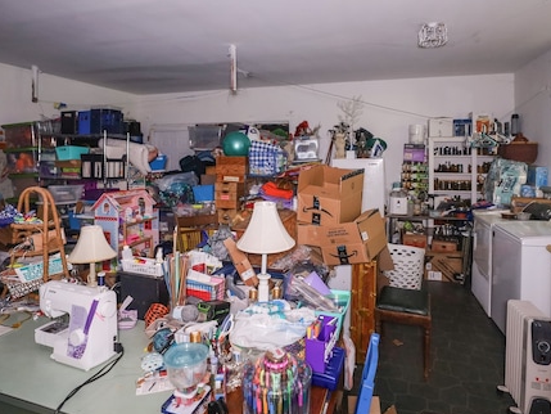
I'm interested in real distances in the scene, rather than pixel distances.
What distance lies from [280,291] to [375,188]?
9.72 ft

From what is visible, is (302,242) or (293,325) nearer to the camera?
(293,325)

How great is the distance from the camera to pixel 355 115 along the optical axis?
5658 millimetres

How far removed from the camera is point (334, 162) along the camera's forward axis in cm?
469

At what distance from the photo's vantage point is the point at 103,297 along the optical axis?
1544 mm

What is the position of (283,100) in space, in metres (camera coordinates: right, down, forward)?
(0.13, -1.67, 5.93)

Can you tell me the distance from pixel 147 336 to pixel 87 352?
32 cm

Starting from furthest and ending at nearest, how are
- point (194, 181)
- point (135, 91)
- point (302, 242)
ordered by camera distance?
point (135, 91) → point (194, 181) → point (302, 242)

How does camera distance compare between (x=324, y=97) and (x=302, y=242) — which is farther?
(x=324, y=97)

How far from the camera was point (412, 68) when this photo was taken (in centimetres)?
476

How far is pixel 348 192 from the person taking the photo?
128 inches

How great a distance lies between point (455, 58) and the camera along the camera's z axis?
426 centimetres

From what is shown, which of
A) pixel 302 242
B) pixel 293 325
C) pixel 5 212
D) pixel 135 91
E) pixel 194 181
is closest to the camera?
pixel 293 325

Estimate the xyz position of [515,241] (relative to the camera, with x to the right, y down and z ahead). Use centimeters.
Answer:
(192, 27, 297)

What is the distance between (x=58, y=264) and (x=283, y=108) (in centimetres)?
442

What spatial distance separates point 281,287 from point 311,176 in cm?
165

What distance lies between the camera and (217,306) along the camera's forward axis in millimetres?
1748

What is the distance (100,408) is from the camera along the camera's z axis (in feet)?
4.20

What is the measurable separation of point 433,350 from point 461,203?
2.58 metres

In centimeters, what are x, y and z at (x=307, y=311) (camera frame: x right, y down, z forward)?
(13, 43, 155)

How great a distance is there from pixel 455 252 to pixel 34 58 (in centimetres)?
558

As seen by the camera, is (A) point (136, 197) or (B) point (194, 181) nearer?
(A) point (136, 197)

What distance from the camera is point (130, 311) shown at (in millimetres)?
1981
